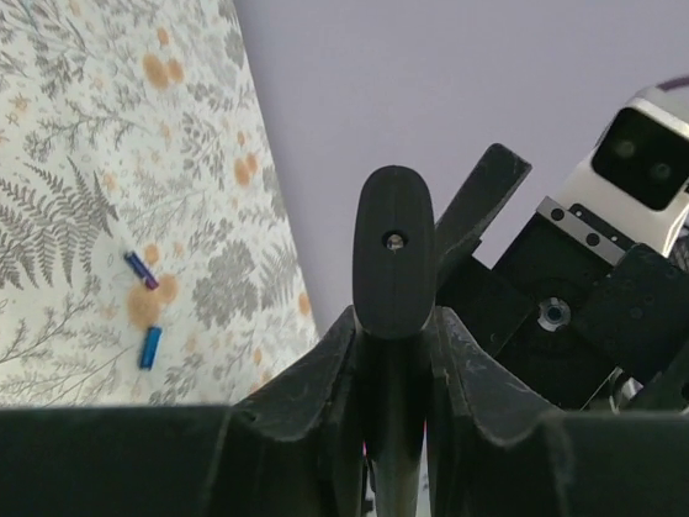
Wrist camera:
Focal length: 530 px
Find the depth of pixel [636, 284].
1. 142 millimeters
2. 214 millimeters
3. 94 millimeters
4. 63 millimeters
2. 214 millimeters
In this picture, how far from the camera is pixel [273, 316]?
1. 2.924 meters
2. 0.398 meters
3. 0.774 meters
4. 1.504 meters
3. 0.774 meters
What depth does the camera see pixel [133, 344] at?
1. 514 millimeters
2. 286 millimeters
1. 514 millimeters
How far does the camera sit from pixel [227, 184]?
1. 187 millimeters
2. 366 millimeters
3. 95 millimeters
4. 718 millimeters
4. 718 millimeters
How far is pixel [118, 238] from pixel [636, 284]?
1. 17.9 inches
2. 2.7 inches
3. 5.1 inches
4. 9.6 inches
1. 17.9 inches
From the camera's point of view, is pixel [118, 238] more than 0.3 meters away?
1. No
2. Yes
2. Yes
